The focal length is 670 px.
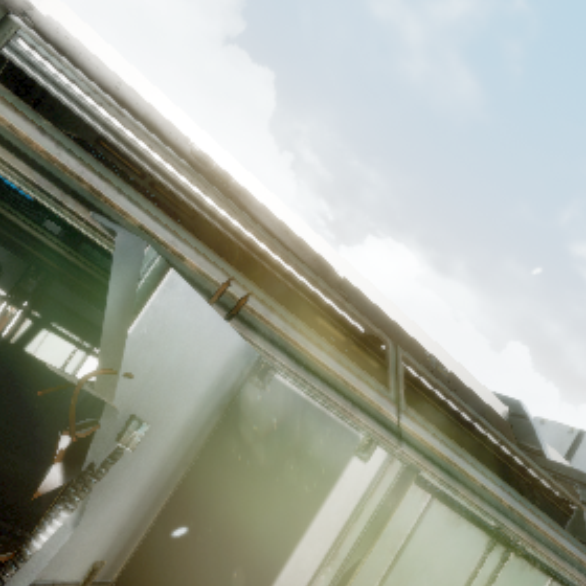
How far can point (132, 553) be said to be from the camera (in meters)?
3.85

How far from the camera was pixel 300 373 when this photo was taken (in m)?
4.59

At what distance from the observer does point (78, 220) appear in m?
3.88

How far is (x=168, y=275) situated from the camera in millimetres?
3033

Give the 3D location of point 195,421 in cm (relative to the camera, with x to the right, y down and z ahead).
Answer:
(-54, 75, 379)

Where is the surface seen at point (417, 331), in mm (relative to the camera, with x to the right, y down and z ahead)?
(1602, 527, 8429)

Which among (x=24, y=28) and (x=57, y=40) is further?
(x=57, y=40)

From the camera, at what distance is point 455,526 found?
16.0 ft

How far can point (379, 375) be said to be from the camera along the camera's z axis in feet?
34.5

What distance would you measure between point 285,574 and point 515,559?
211 cm

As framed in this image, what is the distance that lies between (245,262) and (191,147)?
281 cm

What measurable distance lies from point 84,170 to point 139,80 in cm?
291

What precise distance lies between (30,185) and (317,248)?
4.28 m

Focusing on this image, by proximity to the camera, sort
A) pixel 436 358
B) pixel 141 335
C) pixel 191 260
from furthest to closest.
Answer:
pixel 436 358 > pixel 191 260 > pixel 141 335

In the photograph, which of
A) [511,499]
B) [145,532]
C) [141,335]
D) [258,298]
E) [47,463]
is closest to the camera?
[141,335]

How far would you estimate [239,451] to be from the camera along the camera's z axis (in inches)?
165

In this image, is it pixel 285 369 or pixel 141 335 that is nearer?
pixel 141 335

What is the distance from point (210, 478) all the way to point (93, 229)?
1608 mm

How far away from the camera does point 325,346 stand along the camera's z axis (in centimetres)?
503

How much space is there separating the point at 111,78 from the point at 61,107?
2.12 meters

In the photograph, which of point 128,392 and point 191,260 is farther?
point 191,260

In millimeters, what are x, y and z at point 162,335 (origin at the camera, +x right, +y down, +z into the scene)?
(-593, 221, 3180)

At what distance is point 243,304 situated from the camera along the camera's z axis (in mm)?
4298
